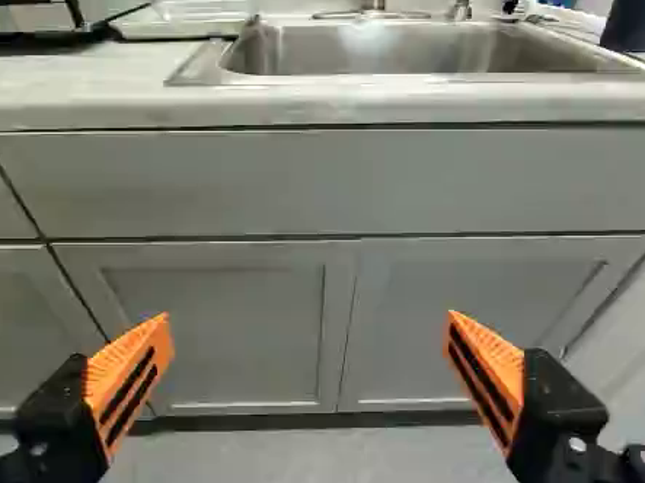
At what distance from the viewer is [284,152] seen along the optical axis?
1.337ft

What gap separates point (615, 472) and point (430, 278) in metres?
0.468

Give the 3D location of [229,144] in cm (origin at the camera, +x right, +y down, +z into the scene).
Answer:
(-10.8, -11.1, 39.6)

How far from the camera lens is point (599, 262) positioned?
1.876 feet

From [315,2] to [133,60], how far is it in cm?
52.9

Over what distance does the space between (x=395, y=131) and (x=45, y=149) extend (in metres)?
0.401

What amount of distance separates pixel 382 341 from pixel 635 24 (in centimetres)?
62.9

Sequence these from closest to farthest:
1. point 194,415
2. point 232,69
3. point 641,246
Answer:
point 232,69, point 641,246, point 194,415

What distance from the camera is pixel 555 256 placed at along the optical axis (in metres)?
0.554

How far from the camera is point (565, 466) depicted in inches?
3.99

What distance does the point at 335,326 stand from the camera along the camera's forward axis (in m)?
0.631

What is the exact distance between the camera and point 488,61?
2.398ft

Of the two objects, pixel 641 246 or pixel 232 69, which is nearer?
pixel 232 69

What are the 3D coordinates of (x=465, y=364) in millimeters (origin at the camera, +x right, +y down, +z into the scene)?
(65, 56, 161)

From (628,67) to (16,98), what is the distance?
751 millimetres

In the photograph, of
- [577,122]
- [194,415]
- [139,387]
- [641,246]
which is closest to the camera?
[139,387]

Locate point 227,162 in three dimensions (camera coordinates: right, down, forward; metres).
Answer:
(-0.113, -0.094, 0.409)

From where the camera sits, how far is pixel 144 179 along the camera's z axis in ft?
1.363

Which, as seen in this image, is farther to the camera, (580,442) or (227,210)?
(227,210)

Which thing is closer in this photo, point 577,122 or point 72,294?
point 577,122

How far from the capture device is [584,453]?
4.15 inches

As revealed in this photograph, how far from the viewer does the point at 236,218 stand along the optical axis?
1.520 feet

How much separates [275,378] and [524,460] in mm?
685
